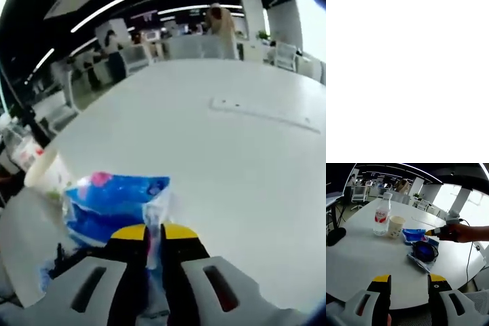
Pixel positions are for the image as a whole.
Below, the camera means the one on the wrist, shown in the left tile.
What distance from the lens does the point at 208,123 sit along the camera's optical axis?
0.248m

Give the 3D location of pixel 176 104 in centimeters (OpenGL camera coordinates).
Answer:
(3.3, 13.4, -31.7)

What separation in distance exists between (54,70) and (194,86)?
465.6 cm

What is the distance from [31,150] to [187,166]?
0.240 meters

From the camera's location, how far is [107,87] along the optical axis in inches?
118.91

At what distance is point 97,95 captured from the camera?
275.8 centimetres

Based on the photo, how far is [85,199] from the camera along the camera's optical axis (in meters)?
0.161

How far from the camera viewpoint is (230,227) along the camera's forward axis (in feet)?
0.436

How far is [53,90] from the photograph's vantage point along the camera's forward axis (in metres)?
2.877

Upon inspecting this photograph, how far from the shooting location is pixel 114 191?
0.170m

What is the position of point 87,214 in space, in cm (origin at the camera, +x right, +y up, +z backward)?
(-8.9, -6.3, -15.0)

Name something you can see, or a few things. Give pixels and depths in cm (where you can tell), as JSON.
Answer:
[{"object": "blue packet", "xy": [116, 204]}, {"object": "bench", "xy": [251, 170], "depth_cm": 16.9}]

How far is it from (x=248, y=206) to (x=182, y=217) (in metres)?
0.080

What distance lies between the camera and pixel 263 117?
23.2cm

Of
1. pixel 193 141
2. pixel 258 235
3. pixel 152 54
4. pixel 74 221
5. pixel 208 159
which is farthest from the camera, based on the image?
pixel 152 54

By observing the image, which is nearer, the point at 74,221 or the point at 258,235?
the point at 258,235

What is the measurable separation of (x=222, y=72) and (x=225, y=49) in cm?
41.6

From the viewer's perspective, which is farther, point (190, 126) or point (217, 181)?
point (190, 126)
